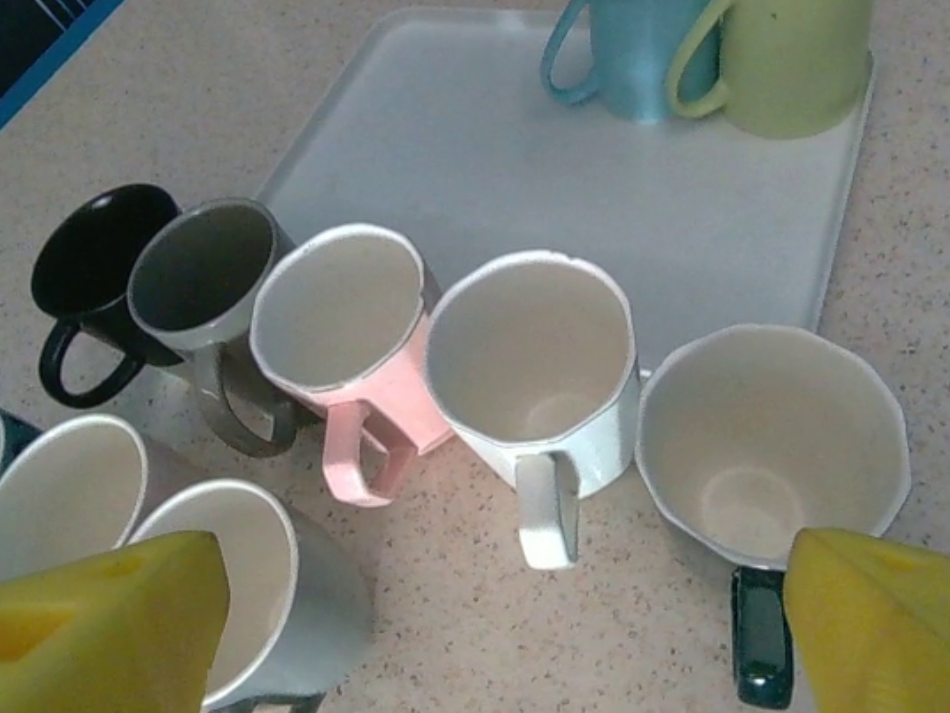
Q: Suppose a bug flipped the camera feed horizontally. Would the pink handle then show up to the right or left of the light blue mug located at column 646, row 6?
A: Right
Q: Viewed from the camera, which direction does the light blue mug move if it trades places with the pink handle: right or left?
A: Left
Q: In a y-up frame laid over the photo, is the y component of the offset vector from the pink handle toward the light blue mug negative or positive?
A: Positive
Q: If the picture were flipped upside down, would the pink handle be above the light blue mug?
A: Yes
